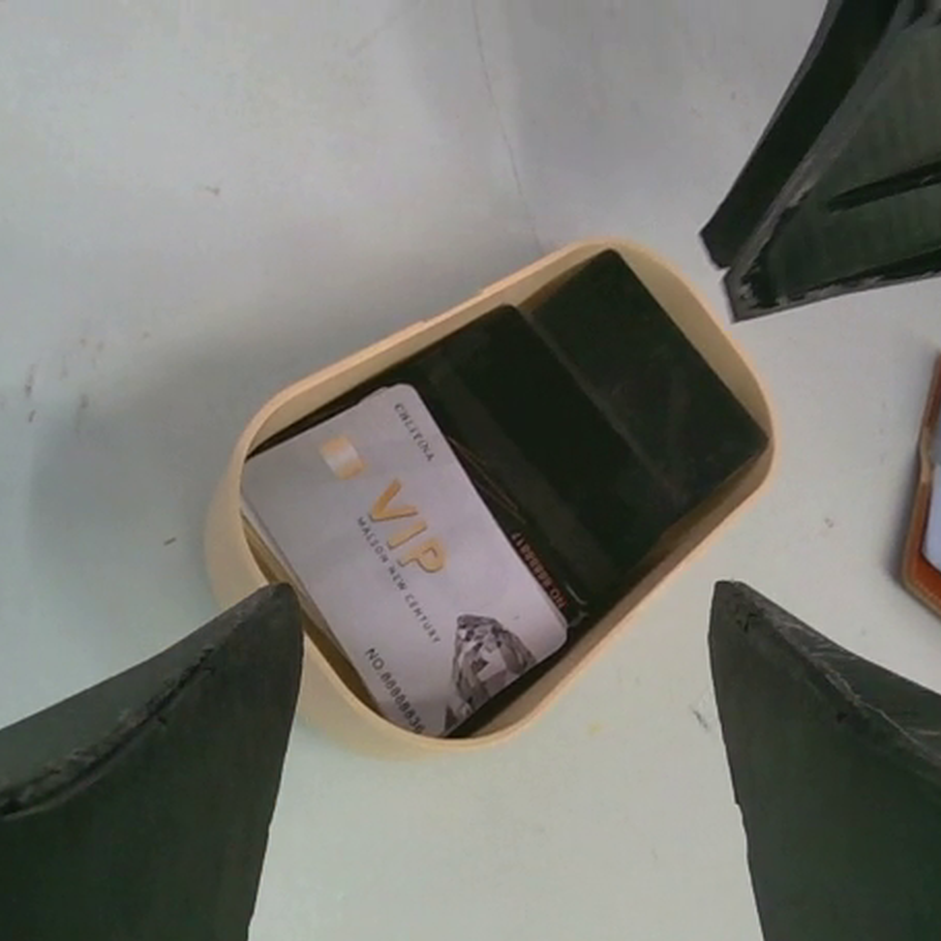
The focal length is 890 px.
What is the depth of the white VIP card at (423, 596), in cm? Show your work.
Real size ≈ 8.5 cm
Opposite edges: (313, 426), (489, 697)
Apparent size = sqrt((489 - 313)^2 + (697 - 426)^2) = 323 px
Depth = focal length * real size / apparent size = 890 * 8.5 / 323 = 23.4 cm
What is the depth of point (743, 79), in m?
0.47
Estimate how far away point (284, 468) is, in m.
0.23
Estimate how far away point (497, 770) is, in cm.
25.6
